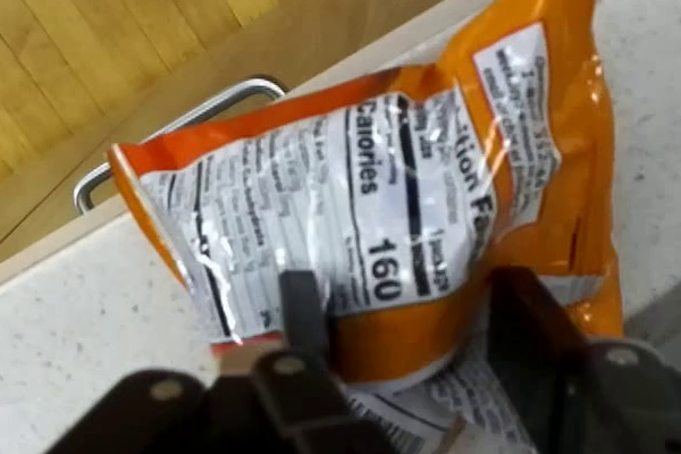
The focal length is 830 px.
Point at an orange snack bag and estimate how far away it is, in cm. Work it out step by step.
Pixel: (415, 176)
Edges: (202, 312), (612, 132)
Span in the image = √((612 − 202)² + (312 − 132)²) = 448 px
Real span ≈ 8.6 cm
Distance = focal length × real span ÷ span in the image = 830 × 8.6 ÷ 448 = 15.9 cm
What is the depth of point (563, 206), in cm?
15.8
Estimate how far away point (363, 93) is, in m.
0.161
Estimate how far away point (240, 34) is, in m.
0.979
